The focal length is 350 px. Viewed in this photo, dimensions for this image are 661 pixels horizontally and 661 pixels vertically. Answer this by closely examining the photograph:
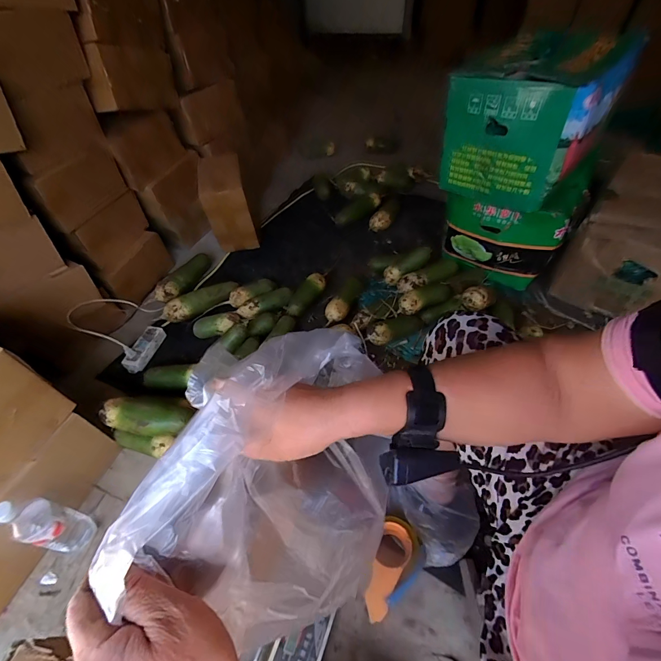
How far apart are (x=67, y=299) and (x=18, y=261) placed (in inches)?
5.01

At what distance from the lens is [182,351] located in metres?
1.031

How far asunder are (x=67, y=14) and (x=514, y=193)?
1.080 metres

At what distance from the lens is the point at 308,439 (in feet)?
1.021

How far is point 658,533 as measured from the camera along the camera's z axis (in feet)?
0.710

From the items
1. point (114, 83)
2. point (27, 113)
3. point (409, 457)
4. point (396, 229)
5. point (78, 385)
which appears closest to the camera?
point (409, 457)

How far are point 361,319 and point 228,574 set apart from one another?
0.752 meters

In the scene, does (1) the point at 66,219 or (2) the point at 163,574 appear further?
(1) the point at 66,219

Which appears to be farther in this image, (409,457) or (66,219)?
(66,219)

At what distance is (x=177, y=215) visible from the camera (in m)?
1.181

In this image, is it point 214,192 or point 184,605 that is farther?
point 214,192

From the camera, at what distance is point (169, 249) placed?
1.296m

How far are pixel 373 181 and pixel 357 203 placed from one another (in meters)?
0.123

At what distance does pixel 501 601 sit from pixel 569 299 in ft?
2.796

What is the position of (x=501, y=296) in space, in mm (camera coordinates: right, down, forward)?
(487, -97, 995)

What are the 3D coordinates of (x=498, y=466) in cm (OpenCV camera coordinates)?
(21.1, 17.0, 43.8)

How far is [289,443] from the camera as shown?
0.312 m

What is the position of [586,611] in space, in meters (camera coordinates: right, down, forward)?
(0.213, 0.234, 0.290)

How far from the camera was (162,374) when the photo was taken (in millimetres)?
909

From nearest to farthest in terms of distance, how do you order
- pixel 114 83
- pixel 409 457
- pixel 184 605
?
pixel 184 605, pixel 409 457, pixel 114 83

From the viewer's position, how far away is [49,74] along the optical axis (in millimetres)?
770

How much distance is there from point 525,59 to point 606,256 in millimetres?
472

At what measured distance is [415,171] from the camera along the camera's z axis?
1258 millimetres
